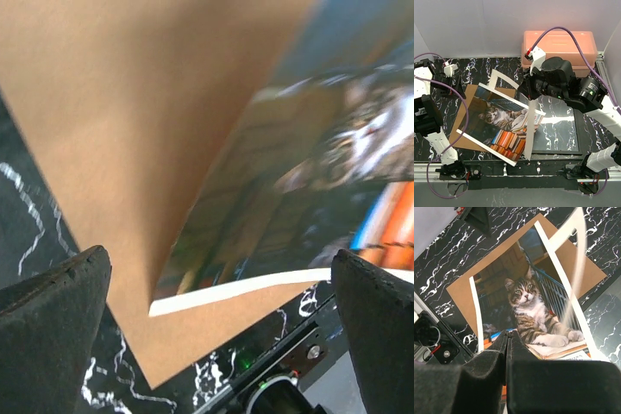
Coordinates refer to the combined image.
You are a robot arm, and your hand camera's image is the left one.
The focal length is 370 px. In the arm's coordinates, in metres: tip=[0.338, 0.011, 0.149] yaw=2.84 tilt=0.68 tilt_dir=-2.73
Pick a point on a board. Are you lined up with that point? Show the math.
Board: at (125, 129)
Spot straight below the gripper: (119, 164)
Offset right in the picture ≈ 0.006 m
Offset up in the picture ≈ 0.023 m
Picture right, in the arm's axes = (cos(yaw), sin(yaw)) = (cos(2.84), sin(2.84)) = (-0.955, 0.297)
Picture up, in the arm's axes = (-sin(yaw), cos(yaw)) = (-0.297, -0.955)
Move = offset right · picture right + offset up · picture up = 0.006 · (-0.955, 0.297) + 0.023 · (-0.297, -0.955) = (-0.013, -0.020) m
New position = tip + move = (0.338, 0.011) + (-0.013, -0.020) = (0.325, -0.009) m
Length of the move = √((-0.013)² + (-0.020)²) = 0.024 m
Lined up (within 0.02 m)? 0.024 ≥ 0.02, so no
